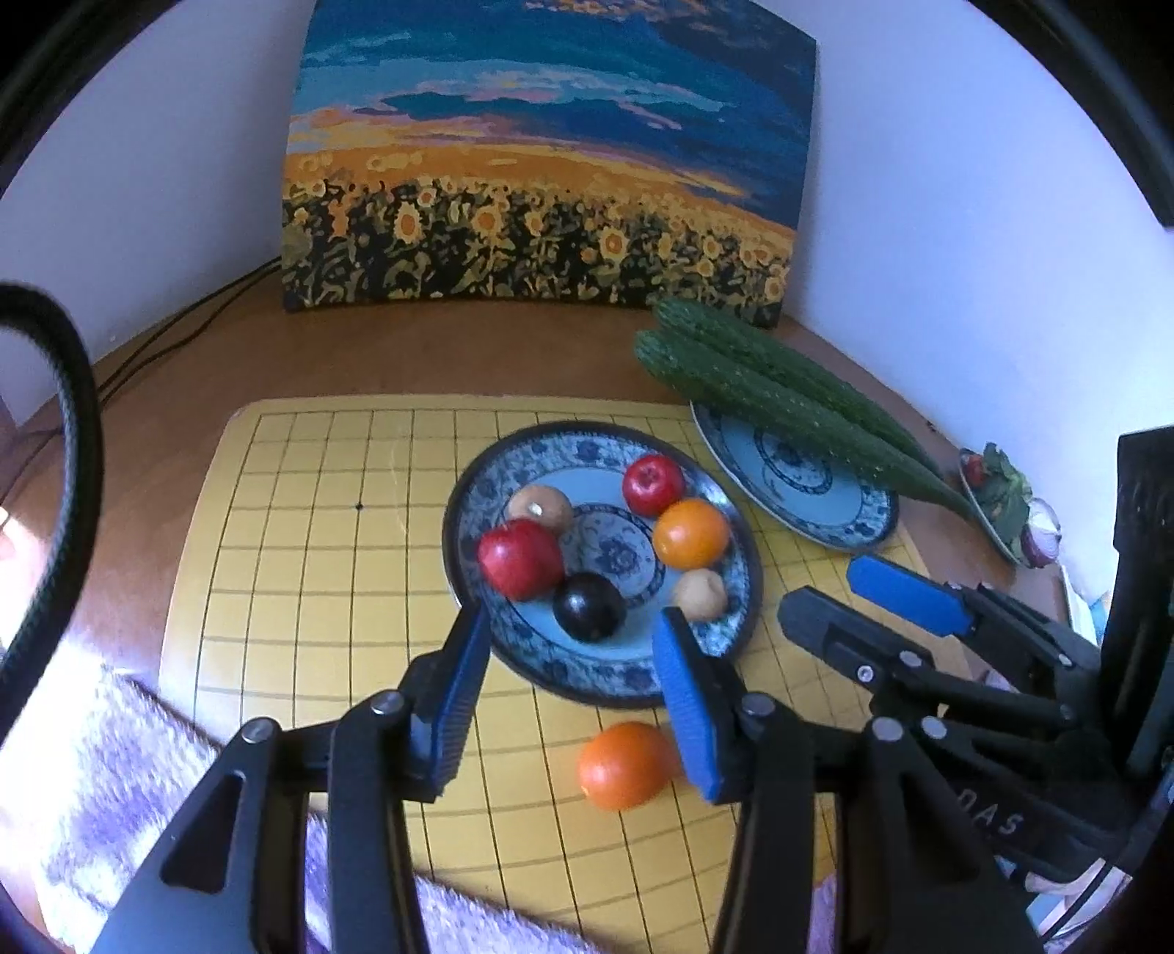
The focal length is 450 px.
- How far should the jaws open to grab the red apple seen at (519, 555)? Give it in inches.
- I'd estimate 1.2 inches.
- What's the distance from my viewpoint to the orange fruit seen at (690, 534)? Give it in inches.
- That's 7.3 inches.
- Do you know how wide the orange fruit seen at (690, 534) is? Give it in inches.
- It's about 1.3 inches across.
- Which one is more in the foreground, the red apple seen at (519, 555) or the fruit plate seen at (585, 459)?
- The red apple is nearer.
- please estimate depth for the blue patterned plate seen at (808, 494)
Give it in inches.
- 10.4 inches.
